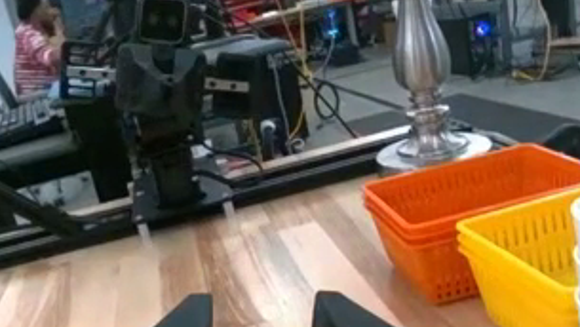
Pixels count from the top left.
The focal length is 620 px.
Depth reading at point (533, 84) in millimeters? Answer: 4044 millimeters
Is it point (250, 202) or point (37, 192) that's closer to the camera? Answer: point (250, 202)
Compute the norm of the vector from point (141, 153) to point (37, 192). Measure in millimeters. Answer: 583 millimeters
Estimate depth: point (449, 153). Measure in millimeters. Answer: 740 millimeters
